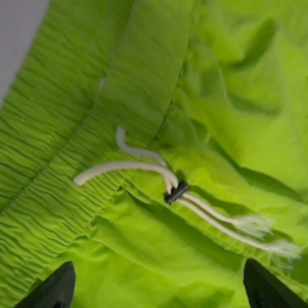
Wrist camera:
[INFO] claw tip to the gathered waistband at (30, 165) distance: 4.2 inches
